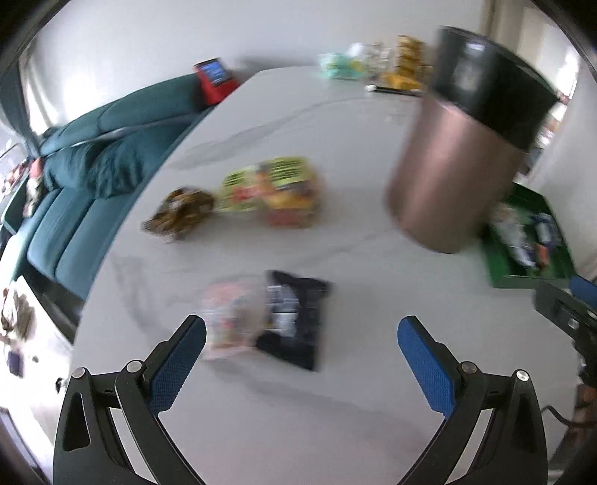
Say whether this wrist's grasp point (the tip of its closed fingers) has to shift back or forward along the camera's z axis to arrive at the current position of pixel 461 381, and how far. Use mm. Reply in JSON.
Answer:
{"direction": "back", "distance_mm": 76}

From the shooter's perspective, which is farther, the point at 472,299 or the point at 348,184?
the point at 348,184

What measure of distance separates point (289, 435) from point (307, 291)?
0.13 metres

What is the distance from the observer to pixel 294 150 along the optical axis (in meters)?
0.34

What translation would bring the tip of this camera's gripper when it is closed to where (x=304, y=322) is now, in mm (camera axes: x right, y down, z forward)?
(4, 24, 52)

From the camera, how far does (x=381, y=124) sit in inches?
15.85

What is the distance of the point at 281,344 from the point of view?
0.581ft

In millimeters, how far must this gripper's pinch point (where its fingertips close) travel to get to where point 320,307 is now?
77

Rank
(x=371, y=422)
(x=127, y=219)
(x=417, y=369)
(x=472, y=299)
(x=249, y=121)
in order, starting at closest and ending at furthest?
(x=417, y=369) < (x=371, y=422) < (x=472, y=299) < (x=127, y=219) < (x=249, y=121)

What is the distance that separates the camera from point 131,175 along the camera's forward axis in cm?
77.9

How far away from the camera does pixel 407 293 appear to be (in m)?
0.22

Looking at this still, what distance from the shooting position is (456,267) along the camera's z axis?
9.10 inches

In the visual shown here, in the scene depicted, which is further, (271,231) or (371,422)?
(271,231)

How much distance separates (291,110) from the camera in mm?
423

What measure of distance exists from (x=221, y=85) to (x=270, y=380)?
97.0cm

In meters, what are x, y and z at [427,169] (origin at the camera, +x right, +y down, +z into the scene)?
(0.126, -0.080, 0.190)

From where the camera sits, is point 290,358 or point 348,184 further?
point 348,184

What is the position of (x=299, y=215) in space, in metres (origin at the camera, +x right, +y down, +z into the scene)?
(0.000, -0.038, 0.246)

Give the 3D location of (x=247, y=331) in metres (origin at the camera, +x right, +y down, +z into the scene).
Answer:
(-0.047, 0.072, 0.193)

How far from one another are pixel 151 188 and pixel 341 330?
0.34 meters

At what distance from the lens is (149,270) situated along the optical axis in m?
0.23

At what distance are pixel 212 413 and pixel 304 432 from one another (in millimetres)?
82

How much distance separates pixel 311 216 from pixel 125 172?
3.258ft

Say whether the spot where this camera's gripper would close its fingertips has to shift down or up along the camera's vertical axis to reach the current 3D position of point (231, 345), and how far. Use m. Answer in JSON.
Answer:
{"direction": "down", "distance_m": 0.044}

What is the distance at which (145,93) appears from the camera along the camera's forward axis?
2.316ft

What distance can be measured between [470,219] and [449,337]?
12.8cm

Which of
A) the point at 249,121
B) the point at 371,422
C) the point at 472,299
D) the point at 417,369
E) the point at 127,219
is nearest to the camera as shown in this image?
the point at 417,369
